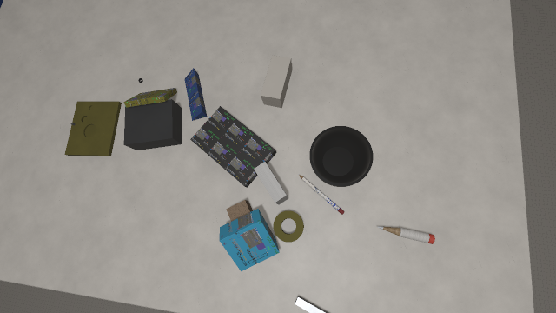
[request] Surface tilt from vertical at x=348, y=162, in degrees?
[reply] 88
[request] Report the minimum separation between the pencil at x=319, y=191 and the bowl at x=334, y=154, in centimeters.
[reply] 2.8
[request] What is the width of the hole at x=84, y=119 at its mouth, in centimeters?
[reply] 1.9
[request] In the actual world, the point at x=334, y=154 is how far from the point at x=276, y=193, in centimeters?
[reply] 16.3
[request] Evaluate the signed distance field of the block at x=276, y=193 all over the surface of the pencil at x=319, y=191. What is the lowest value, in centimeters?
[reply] 4.5
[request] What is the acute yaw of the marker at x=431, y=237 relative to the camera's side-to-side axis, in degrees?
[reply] 13
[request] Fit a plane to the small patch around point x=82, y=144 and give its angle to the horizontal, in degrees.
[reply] 0
